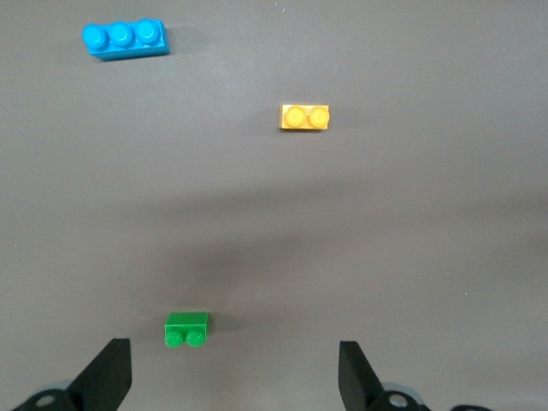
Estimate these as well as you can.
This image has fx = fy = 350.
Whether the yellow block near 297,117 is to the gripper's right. Yes
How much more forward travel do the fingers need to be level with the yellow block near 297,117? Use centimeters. 30.9 cm
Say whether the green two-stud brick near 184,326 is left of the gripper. Yes
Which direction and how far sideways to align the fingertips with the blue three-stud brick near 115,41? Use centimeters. 16.1 cm to the left
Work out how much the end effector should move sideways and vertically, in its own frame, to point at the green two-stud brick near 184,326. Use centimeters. 10.5 cm to the left and 14.4 cm down
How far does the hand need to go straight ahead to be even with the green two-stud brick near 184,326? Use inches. 14.5 in
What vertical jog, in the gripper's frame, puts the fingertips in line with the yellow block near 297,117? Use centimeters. 16.2 cm up
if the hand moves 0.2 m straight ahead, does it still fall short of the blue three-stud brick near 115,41 Yes
